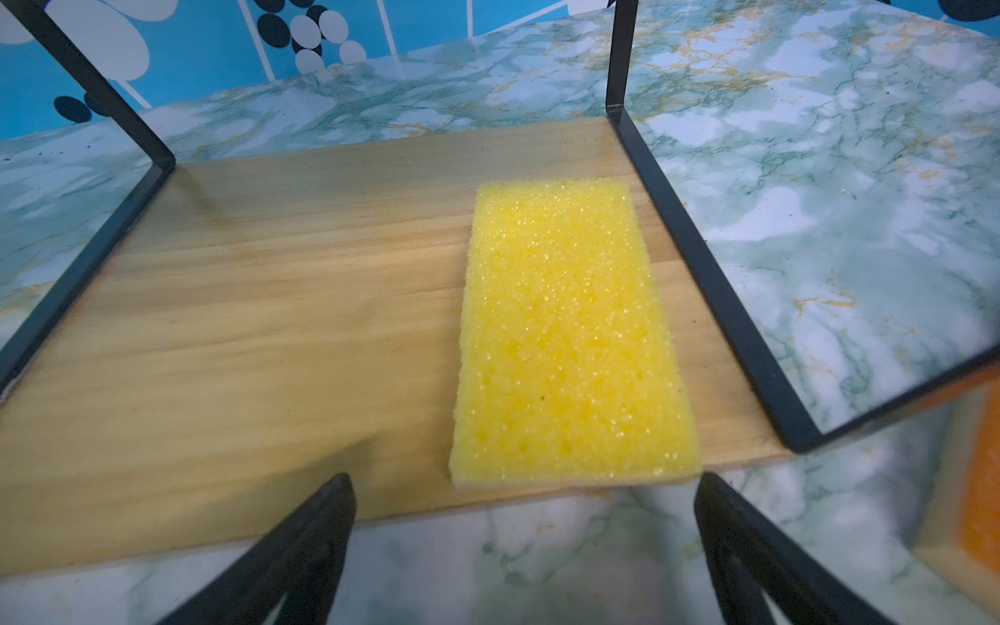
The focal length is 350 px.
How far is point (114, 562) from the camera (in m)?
0.103
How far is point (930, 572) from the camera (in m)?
0.099
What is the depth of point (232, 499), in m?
0.108
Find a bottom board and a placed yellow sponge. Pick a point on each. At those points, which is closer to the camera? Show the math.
Bottom board: at (248, 363), depth ≈ 13.6 cm
Placed yellow sponge: at (571, 409), depth ≈ 9.9 cm
Depths: 9.9 < 13.6
Closer: placed yellow sponge
